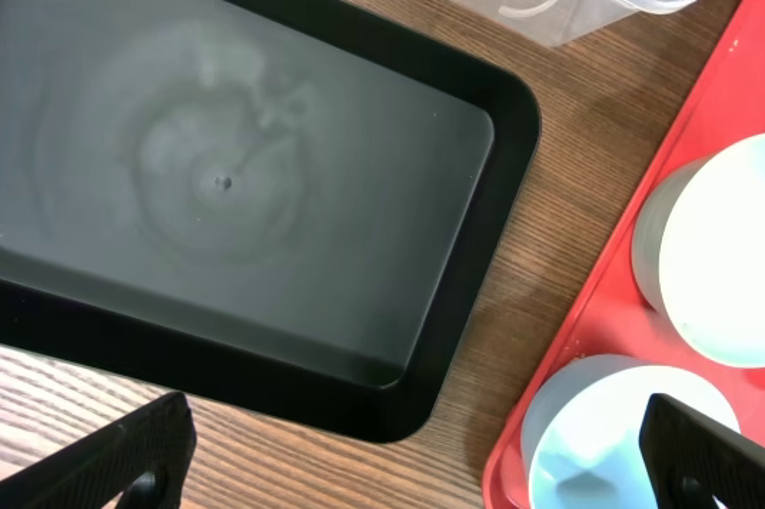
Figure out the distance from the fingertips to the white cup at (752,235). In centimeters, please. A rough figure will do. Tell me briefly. 27cm in a straight line.
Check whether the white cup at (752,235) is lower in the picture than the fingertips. No.
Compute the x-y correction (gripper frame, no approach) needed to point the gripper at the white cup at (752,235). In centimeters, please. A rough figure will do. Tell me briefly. Go 20cm right and 4cm down.
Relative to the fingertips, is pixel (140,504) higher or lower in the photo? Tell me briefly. In the photo, pixel (140,504) appears lower than the fingertips.
